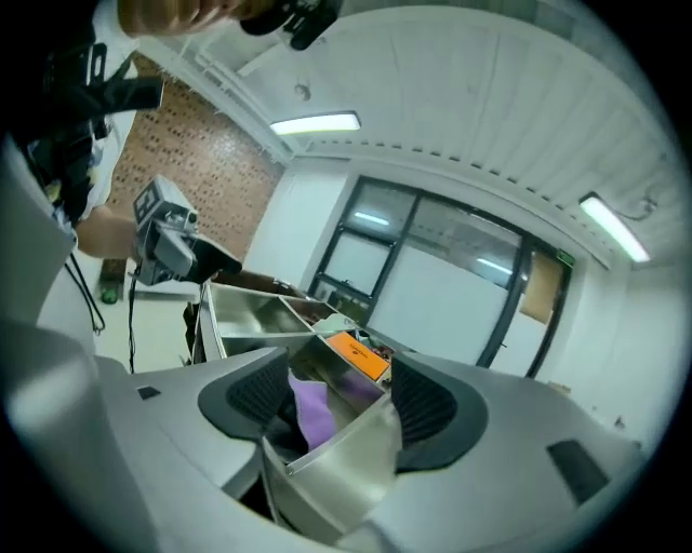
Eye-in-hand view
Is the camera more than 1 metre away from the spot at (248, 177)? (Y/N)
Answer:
Y.
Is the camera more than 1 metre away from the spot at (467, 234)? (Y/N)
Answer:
Y.
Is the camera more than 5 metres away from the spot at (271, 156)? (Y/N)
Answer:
N.
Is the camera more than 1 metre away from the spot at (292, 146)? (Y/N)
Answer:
Y.
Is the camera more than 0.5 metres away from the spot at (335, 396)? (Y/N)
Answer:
N.
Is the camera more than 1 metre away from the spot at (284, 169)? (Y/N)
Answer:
Y.
